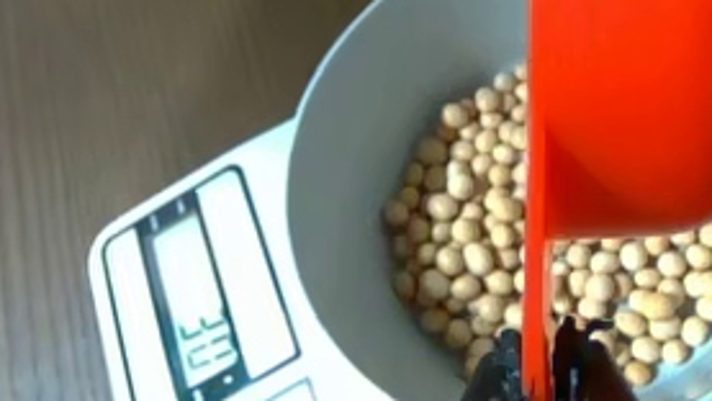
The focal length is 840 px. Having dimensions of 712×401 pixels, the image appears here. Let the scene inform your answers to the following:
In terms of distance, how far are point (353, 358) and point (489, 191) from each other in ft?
0.198

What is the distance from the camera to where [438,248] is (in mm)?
212

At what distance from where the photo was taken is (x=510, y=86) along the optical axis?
0.729 feet

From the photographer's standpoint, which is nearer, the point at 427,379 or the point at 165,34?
the point at 427,379

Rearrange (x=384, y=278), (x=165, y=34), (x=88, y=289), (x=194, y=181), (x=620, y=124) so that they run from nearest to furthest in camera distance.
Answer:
(x=620, y=124), (x=384, y=278), (x=194, y=181), (x=88, y=289), (x=165, y=34)

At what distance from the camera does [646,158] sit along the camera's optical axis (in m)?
0.093

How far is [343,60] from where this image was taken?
7.91 inches

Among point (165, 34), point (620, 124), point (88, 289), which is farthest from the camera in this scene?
point (165, 34)

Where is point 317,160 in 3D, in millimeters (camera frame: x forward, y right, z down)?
(201, -8, -10)

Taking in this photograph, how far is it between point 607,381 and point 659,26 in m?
0.039

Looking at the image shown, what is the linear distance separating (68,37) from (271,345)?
172 millimetres

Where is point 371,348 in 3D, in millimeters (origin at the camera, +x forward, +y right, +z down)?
(187, 4, 32)

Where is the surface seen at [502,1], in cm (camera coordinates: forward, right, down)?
(20.6, 3.7, -5.0)

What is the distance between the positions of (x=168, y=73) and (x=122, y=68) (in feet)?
0.069

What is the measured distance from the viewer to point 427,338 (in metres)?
0.207

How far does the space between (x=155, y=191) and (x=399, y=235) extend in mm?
121

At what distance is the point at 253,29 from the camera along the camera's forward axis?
1.058ft

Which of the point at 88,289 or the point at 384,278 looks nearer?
the point at 384,278

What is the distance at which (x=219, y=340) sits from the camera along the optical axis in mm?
262

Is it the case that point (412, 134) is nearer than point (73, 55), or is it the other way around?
point (412, 134)

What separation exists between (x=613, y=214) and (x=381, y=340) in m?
0.102

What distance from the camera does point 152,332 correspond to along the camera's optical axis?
0.274m

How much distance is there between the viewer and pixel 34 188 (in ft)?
1.090
